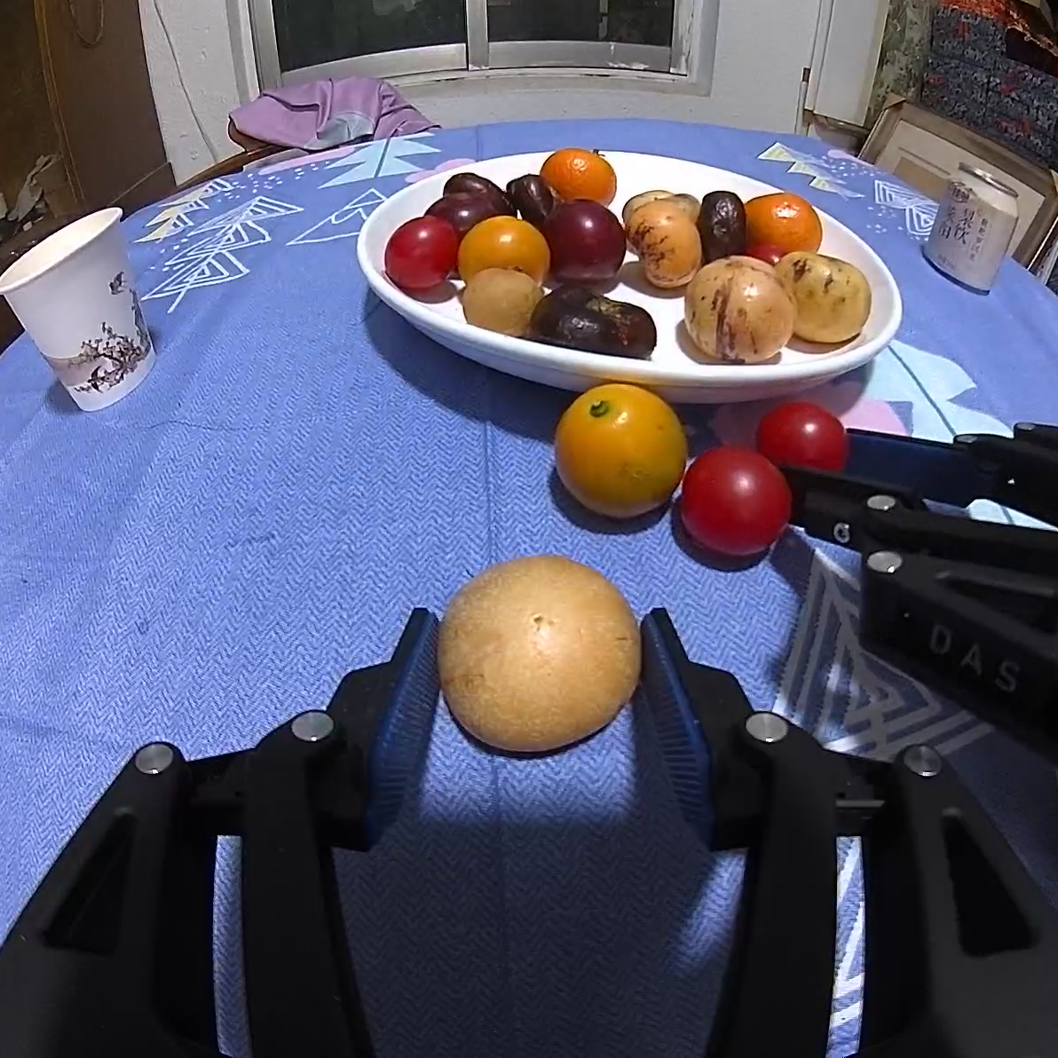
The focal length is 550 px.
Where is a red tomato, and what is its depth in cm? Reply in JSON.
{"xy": [735, 502], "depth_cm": 13.9}
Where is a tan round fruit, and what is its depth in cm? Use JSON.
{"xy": [538, 639], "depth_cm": 10.5}
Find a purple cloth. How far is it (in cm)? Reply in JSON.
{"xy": [316, 114], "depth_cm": 80.1}
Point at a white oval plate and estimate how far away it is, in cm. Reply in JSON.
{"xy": [676, 375], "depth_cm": 14.9}
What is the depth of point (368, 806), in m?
0.066
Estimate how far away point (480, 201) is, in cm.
22.7
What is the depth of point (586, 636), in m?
0.107
